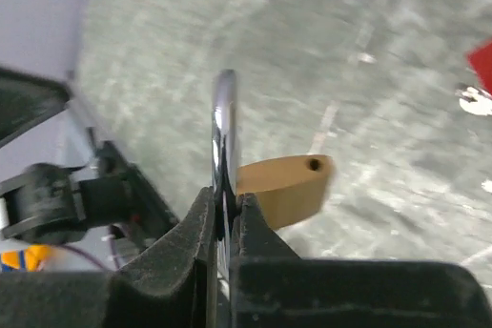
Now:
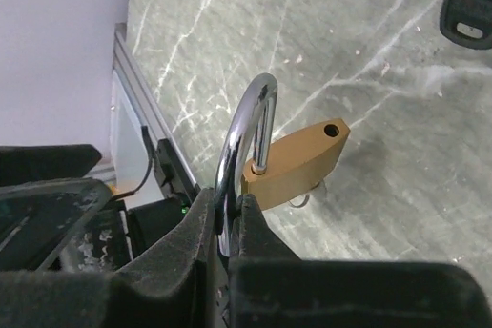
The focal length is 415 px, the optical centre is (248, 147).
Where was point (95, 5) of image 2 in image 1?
[51, 52]
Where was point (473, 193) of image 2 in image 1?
[287, 44]
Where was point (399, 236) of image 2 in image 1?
[260, 97]
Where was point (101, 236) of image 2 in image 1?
[55, 184]
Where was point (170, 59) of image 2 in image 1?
[112, 74]
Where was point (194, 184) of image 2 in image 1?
[130, 165]
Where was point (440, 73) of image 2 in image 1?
out of view
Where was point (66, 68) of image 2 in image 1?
hidden
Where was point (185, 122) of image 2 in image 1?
[124, 117]
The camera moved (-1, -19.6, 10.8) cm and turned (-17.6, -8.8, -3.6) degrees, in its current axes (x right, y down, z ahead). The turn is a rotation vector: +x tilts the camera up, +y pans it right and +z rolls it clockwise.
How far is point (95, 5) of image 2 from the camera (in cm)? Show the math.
Same point in image 1: (51, 52)
Lens distortion: small
Corrected for the turn = (51, 52) rotated by (17.6, 8.8, 3.6) degrees = (116, -98)
Parallax in y = -98 - 5 = -103 px
Pixels from centre = -98 - 147 = -245 px
Depth = (focal length * move down - pixels from centre * move ahead) / parallax = (415 * (-19.6) - (-245) * 10.8) / (-103) = (-8134 - (-2646)) / (-103) = -5488 / (-103) = 53.3 cm
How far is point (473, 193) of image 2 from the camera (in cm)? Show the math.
Same point in image 1: (287, 44)
Lens distortion: small
Corrected for the turn = (287, 44) rotated by (17.6, 8.8, 3.6) degrees = (376, -108)
Parallax in y = -108 - 193 = -301 px
Pixels from centre = -108 - 147 = -255 px
Depth = (focal length * move down - pixels from centre * move ahead) / parallax = (415 * (-19.6) - (-255) * 10.8) / (-301) = (-8134 - (-2754)) / (-301) = -5380 / (-301) = 17.9 cm
